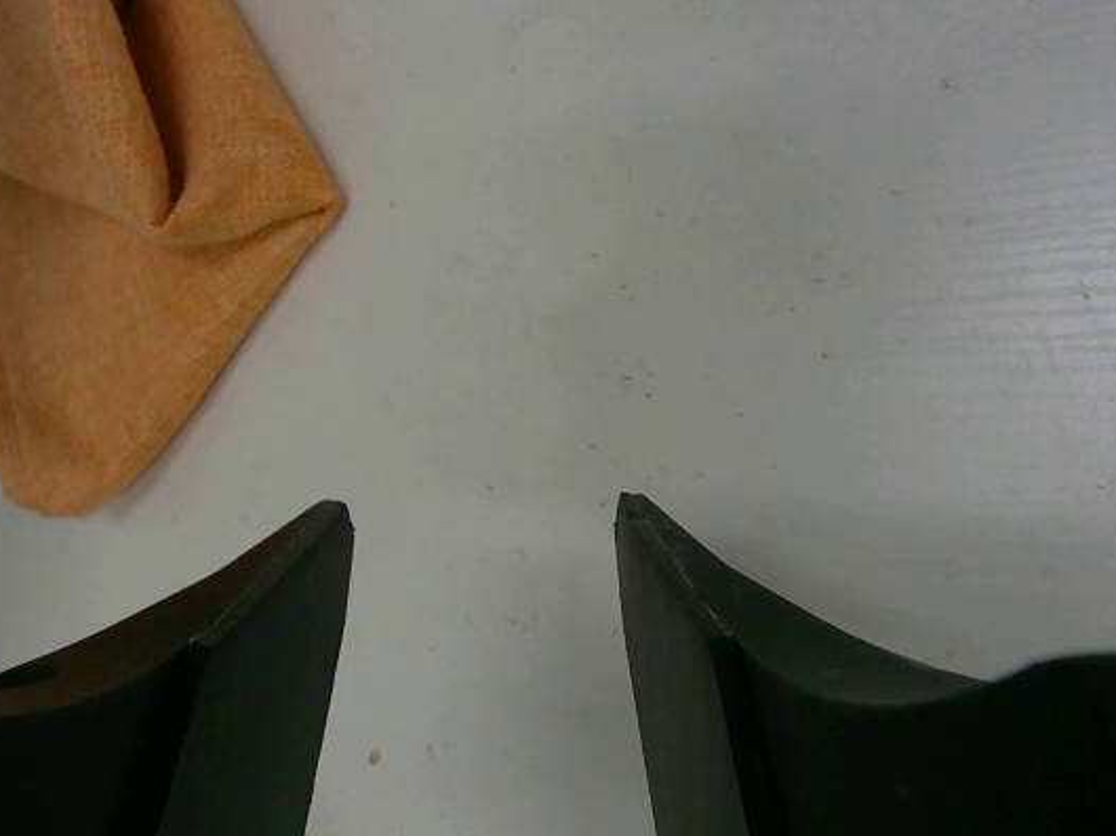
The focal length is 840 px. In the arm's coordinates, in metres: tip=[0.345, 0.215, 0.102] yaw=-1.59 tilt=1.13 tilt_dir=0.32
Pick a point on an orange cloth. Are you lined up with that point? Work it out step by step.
Orange cloth: pixel (131, 182)
Where the gripper would land if lowered straight down: (652, 517)
Offset right in the picture: about -0.153 m
Offset up in the picture: about 0.109 m
Picture right, in the arm's axes = (cos(yaw), sin(yaw)) = (cos(-1.59), sin(-1.59)) = (-0.019, -1.000)
Picture up, in the arm's axes = (-sin(yaw), cos(yaw)) = (1.000, -0.019)
Move = offset right * picture right + offset up * picture up = -0.153 * (-0.019, -1.000) + 0.109 * (1.000, -0.019) = (0.112, 0.151) m
Goal = tip + move = (0.345, 0.215) + (0.112, 0.151) = (0.457, 0.366) m
Length of the move = sqrt(0.112^2 + 0.151^2) = 0.188 m
Lined up (within 0.02 m)? 0.188 >= 0.02, so no
